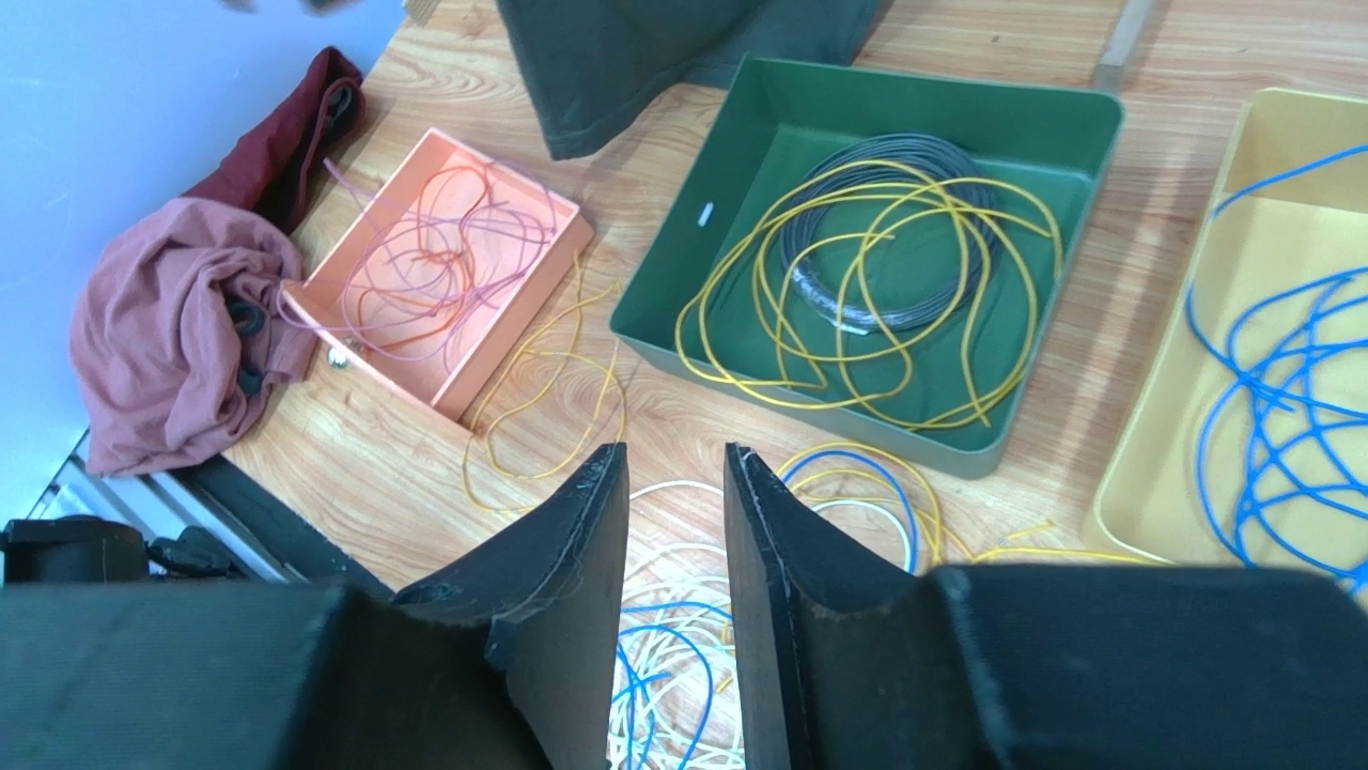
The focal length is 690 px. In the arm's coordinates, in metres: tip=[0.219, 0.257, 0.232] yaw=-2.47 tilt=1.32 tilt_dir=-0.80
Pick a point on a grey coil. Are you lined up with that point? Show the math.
Grey coil: pixel (919, 151)
Where the gripper would land, going straight down: (844, 587)
Offset right in the picture ≈ 0.068 m
Offset up in the picture ≈ 0.231 m
Picture right, in the arm's axes = (cos(yaw), sin(yaw)) = (cos(-2.47), sin(-2.47)) = (-0.783, -0.622)
Picture up, in the arm's axes = (-sin(yaw), cos(yaw)) = (0.622, -0.783)
Move = offset right × picture right + offset up × picture up = 0.068 × (-0.783, -0.622) + 0.231 × (0.622, -0.783) = (0.090, -0.223) m
Goal = tip + move = (0.219, 0.257) + (0.090, -0.223) = (0.309, 0.034) m
Length of the move = √(0.090² + (-0.223)²) = 0.240 m
Lined up (within 0.02 m)? 0.240 ≥ 0.02, so no
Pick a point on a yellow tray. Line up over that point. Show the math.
Yellow tray: pixel (1285, 239)
Where the gripper would land, going straight down: (844, 587)
Offset right in the picture ≈ 0.215 m
Offset up in the picture ≈ 0.142 m
Picture right, in the arm's axes = (cos(yaw), sin(yaw)) = (cos(-2.47), sin(-2.47)) = (-0.783, -0.622)
Picture up, in the arm's axes = (-sin(yaw), cos(yaw)) = (0.622, -0.783)
Move = offset right × picture right + offset up × picture up = 0.215 × (-0.783, -0.622) + 0.142 × (0.622, -0.783) = (-0.080, -0.245) m
Goal = tip + move = (0.219, 0.257) + (-0.080, -0.245) = (0.139, 0.012) m
Length of the move = √((-0.080)² + (-0.245)²) = 0.258 m
Lined up before the move (within 0.02 m)? 0.258 ≥ 0.02, so no
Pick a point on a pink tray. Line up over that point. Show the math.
Pink tray: pixel (434, 370)
Where the gripper would land, going straight down: (844, 587)
Offset right in the picture ≈ -0.271 m
Offset up in the picture ≈ 0.160 m
Picture right, in the arm's axes = (cos(yaw), sin(yaw)) = (cos(-2.47), sin(-2.47)) = (-0.783, -0.622)
Picture up, in the arm's axes = (-sin(yaw), cos(yaw)) = (0.622, -0.783)
Move = offset right × picture right + offset up × picture up = -0.271 × (-0.783, -0.622) + 0.160 × (0.622, -0.783) = (0.312, 0.043) m
Goal = tip + move = (0.219, 0.257) + (0.312, 0.043) = (0.531, 0.300) m
Length of the move = √(0.312² + 0.043²) = 0.315 m
Lined up before the move (within 0.02 m)? 0.315 ≥ 0.02, so no
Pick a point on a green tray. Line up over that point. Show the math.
Green tray: pixel (799, 108)
Where the gripper would land, going straight down: (844, 587)
Offset right in the picture ≈ 0.005 m (measured in the arm's xy plane; from this camera angle, the point appears left of the landing spot)
Offset up in the picture ≈ 0.278 m
Picture right, in the arm's axes = (cos(yaw), sin(yaw)) = (cos(-2.47), sin(-2.47)) = (-0.783, -0.622)
Picture up, in the arm's axes = (-sin(yaw), cos(yaw)) = (0.622, -0.783)
Move = offset right × picture right + offset up × picture up = 0.005 × (-0.783, -0.622) + 0.278 × (0.622, -0.783) = (0.169, -0.221) m
Goal = tip + move = (0.219, 0.257) + (0.169, -0.221) = (0.388, 0.036) m
Length of the move = √(0.169² + (-0.221)²) = 0.278 m
Lined up before the move (within 0.02 m)? 0.278 ≥ 0.02, so no
